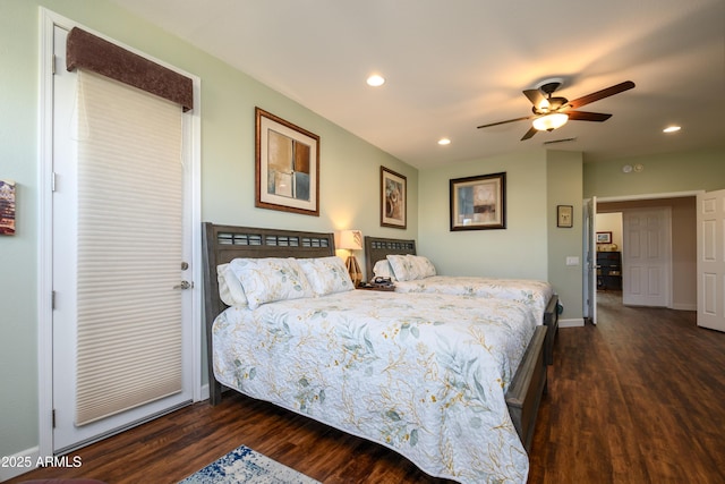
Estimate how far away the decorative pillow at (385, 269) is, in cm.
437.5
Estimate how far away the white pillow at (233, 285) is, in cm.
247.9
